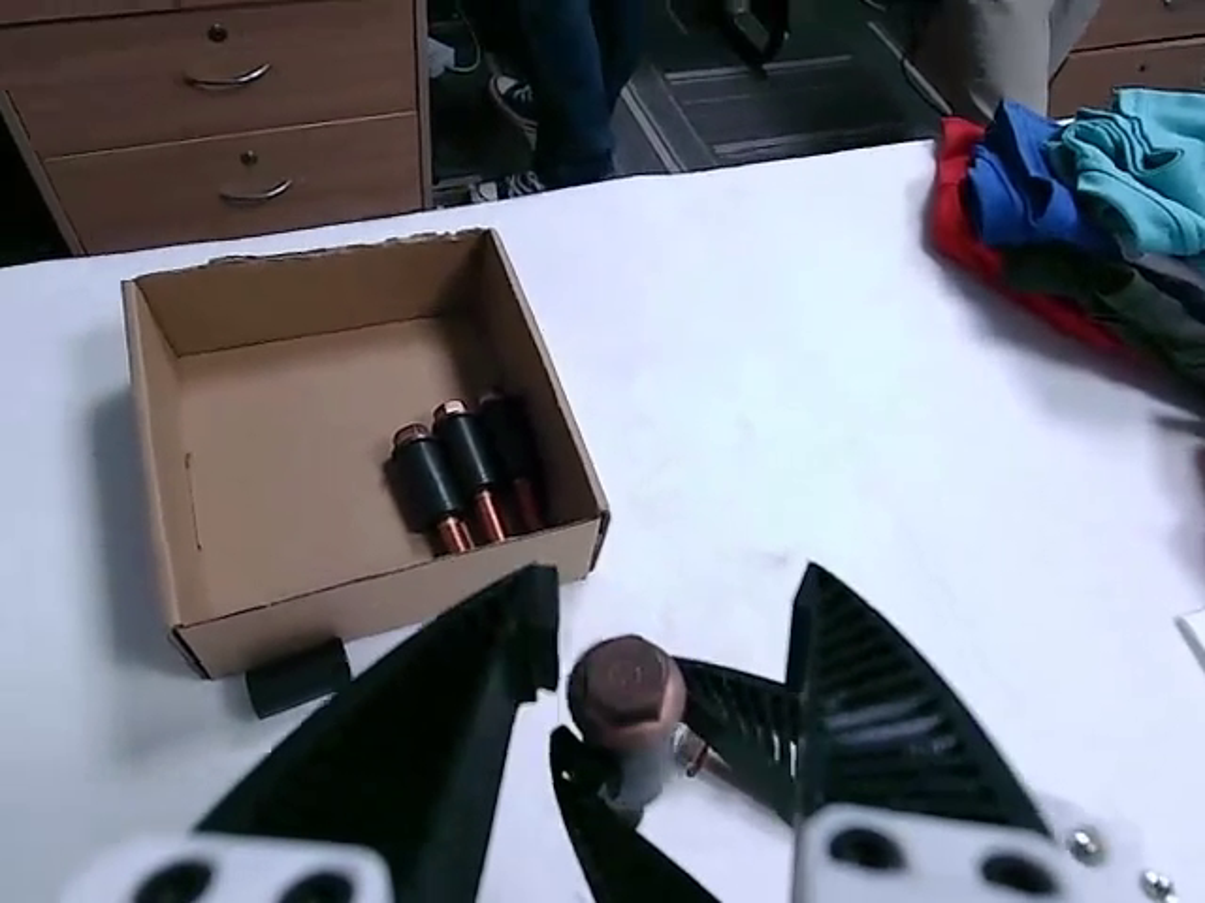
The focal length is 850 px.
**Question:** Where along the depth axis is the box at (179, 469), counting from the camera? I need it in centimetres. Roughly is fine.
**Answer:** 34 centimetres.

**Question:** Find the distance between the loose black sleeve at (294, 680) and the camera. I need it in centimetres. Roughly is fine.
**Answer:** 30 centimetres.

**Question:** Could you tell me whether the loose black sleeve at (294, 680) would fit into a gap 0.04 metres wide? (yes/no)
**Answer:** Yes.

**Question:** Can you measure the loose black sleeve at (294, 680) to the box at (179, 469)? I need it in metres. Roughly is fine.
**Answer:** 0.10 metres.

